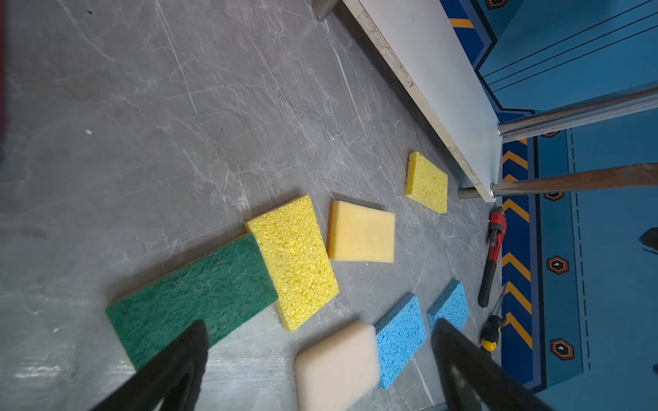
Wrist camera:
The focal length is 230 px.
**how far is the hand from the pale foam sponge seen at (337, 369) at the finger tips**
approximately 21.0 centimeters

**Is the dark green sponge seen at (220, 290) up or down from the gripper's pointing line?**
down

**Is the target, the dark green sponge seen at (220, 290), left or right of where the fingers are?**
left

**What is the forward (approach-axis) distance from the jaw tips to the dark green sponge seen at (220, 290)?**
approximately 8.4 centimeters

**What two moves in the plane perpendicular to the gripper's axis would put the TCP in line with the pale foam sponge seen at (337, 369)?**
right: 1.8 centimeters, down: 18.9 centimeters

